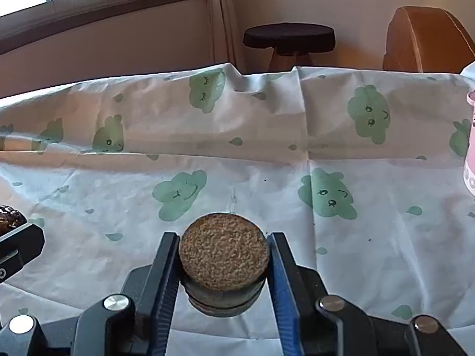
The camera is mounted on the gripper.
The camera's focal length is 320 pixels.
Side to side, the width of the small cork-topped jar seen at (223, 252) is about 0.029 metres.
